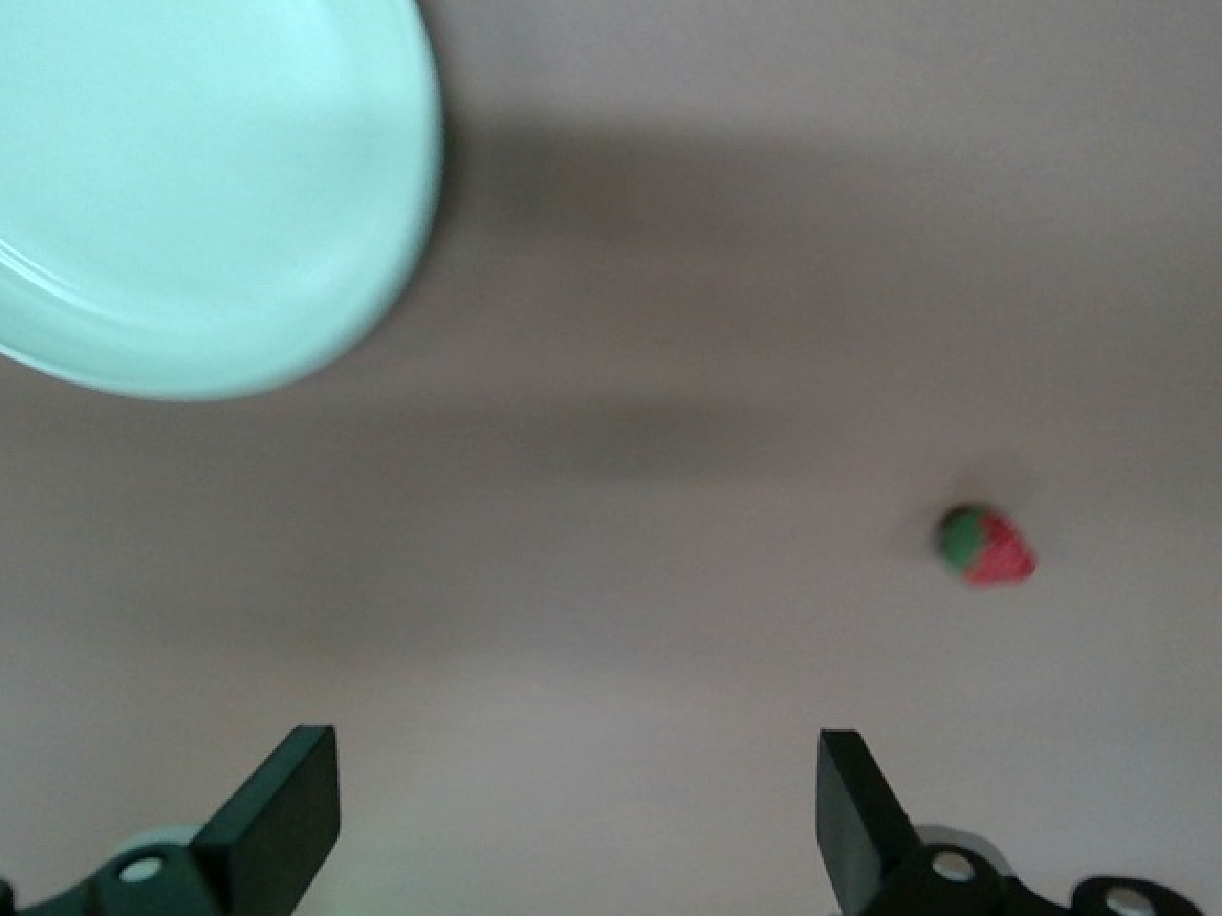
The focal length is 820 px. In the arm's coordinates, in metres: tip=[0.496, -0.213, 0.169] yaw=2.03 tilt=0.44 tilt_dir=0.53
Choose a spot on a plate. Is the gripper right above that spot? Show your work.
Plate: pixel (198, 120)
Spot straight below the gripper: (586, 371)
Error right in the image ≈ -0.123 m
Error up in the image ≈ 0.095 m
Image right, in the arm's axes = (cos(yaw), sin(yaw)) = (cos(2.03), sin(2.03)) = (-0.443, 0.896)
Image up, in the arm's axes = (-sin(yaw), cos(yaw)) = (-0.896, -0.443)
Move = error right · image right + error up · image up = -0.123 · (-0.443, 0.896) + 0.095 · (-0.896, -0.443) = (-0.031, -0.152) m
Goal = tip + move = (0.496, -0.213) + (-0.031, -0.152) = (0.465, -0.365) m
Length of the move = √((-0.031)² + (-0.152)²) = 0.155 m
Lined up (within 0.02 m)? 0.155 ≥ 0.02, so no
